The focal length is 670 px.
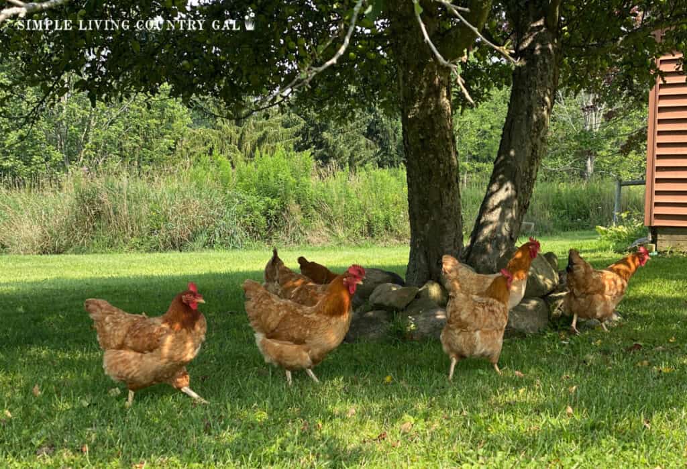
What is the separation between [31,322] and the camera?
8289mm

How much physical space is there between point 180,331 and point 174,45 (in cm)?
380

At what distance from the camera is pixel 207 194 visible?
19.6 meters

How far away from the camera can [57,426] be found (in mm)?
4246

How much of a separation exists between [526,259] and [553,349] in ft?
3.28

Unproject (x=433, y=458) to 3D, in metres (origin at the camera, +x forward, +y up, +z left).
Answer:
(3.70, -1.24, -0.50)

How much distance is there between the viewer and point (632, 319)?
764 cm

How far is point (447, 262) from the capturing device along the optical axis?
269 inches

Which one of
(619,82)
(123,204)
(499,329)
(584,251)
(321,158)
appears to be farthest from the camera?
(321,158)

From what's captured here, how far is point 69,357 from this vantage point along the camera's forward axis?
632 centimetres

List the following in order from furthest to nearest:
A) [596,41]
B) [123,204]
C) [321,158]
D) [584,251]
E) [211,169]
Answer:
[321,158] → [211,169] → [123,204] → [584,251] → [596,41]

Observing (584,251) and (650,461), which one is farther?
(584,251)

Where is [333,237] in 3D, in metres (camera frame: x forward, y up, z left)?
(20.16, -0.08, 0.29)

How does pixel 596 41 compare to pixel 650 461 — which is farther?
pixel 596 41

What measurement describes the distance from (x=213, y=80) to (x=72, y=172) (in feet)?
52.4

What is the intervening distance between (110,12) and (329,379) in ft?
15.4

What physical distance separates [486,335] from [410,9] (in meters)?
3.37

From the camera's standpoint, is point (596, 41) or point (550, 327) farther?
point (596, 41)

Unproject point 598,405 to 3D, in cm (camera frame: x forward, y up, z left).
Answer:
(448, -115, -172)

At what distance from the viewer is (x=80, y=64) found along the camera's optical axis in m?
7.08

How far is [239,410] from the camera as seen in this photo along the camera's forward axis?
4559 mm

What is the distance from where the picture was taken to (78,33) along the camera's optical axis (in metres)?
6.59

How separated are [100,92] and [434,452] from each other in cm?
562
